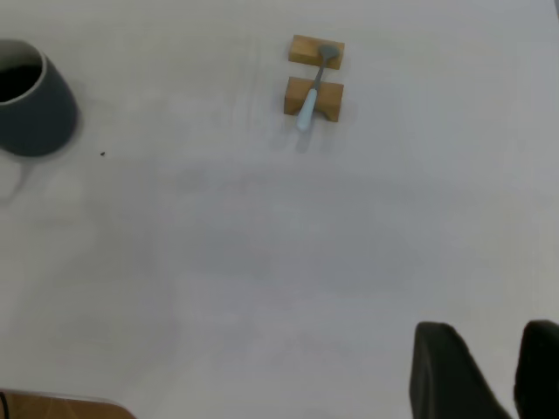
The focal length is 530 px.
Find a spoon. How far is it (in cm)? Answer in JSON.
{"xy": [307, 108], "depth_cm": 57.1}
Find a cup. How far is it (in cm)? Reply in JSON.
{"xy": [35, 114], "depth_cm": 51.6}
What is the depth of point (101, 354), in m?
0.47
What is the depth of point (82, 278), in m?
0.50
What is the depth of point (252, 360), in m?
0.47
